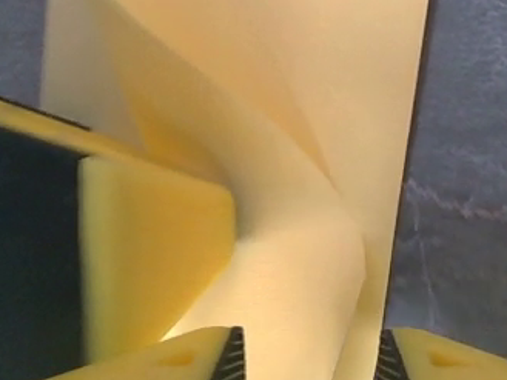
hmm, the paper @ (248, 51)... left of my hand or right?
Left, that's it.

Measure how far the paper sits above or below the gripper's centerline in the wrist view.
You need 3.4 centimetres up.

depth from camera for the paper
About 11.8 centimetres from the camera.

